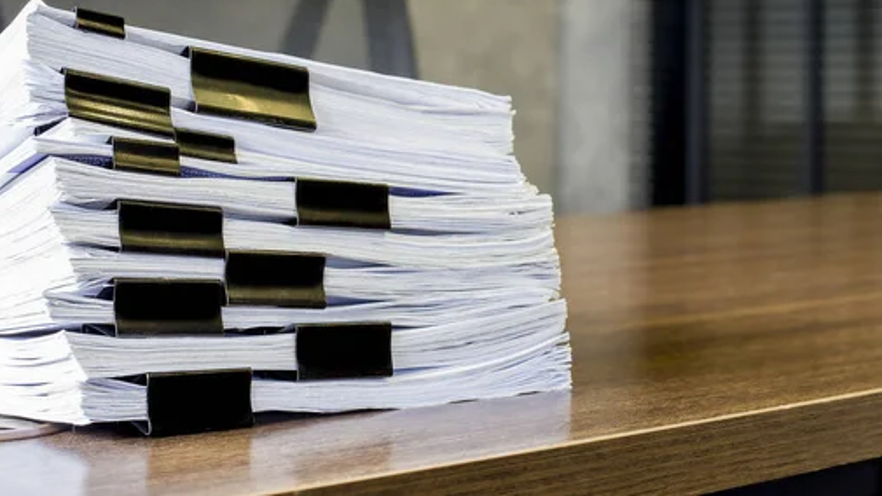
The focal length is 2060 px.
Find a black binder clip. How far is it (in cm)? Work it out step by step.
Position in the image: (250, 89)
Endpoints: (191, 70), (313, 110)
Size in pixels = sqrt((313 - 191)**2 + (110 - 70)**2) = 128 px
Real size ~ 4.9 cm
Depth = focal length * real size / size in pixels = 2060 * 4.9 / 128 = 78.9 cm
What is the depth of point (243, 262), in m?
0.755
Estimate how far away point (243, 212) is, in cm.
76.0
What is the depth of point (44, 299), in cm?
71.8
